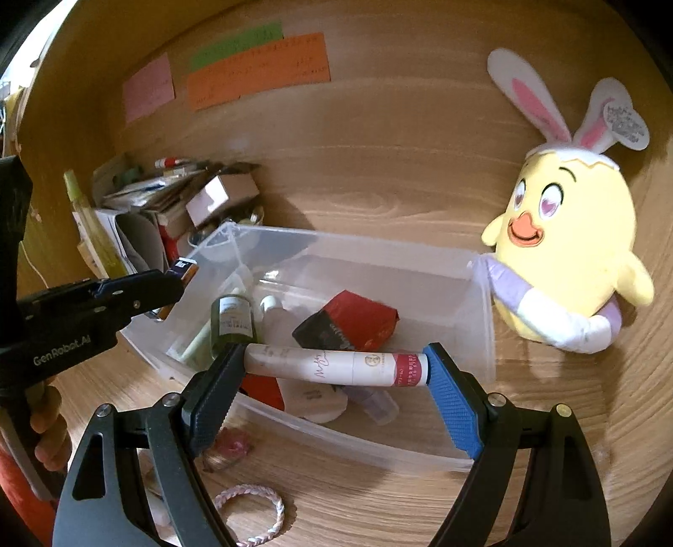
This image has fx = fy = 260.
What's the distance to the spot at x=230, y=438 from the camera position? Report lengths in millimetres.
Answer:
164 millimetres
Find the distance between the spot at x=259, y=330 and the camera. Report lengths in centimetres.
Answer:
21.1 centimetres
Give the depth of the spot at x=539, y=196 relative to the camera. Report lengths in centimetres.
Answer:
14.5 centimetres
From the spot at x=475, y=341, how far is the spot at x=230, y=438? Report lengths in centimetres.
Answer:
19.5 centimetres
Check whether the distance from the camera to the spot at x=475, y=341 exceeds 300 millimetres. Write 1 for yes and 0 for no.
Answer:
0
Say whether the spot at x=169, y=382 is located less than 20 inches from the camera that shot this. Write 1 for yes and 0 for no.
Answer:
1
